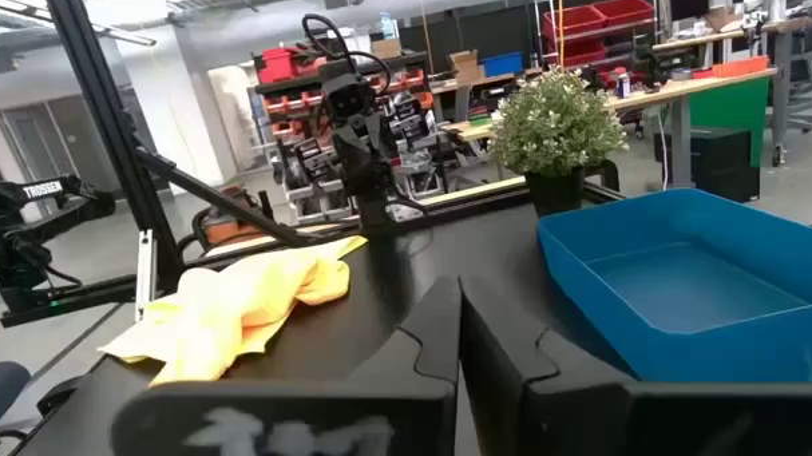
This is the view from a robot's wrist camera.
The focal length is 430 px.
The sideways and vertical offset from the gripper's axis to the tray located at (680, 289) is 248 mm right and 158 mm down.
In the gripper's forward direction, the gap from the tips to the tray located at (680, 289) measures 274 mm.
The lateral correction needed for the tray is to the right.
